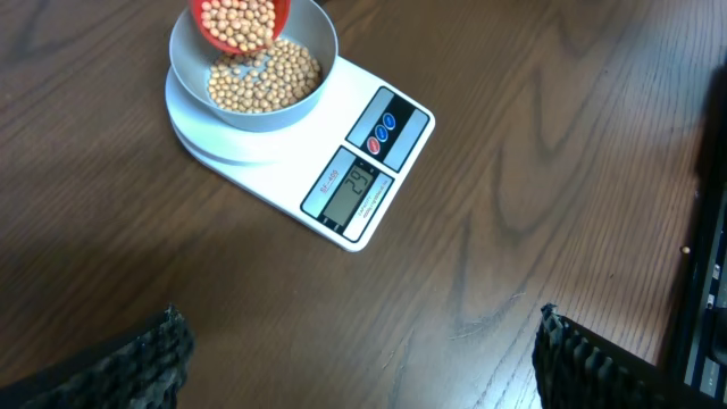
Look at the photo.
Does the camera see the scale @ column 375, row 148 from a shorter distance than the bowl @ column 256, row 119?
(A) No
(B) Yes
(A) No
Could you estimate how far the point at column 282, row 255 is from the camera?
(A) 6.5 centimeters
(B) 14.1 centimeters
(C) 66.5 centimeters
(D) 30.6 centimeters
(D) 30.6 centimeters
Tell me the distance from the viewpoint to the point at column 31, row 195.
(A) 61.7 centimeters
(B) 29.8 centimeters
(B) 29.8 centimeters
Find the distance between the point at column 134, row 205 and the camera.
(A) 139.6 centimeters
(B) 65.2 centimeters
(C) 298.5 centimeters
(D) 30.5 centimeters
(D) 30.5 centimeters
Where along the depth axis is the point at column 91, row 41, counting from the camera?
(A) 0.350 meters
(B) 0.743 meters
(A) 0.350 meters
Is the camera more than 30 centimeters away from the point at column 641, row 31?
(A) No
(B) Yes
(B) Yes
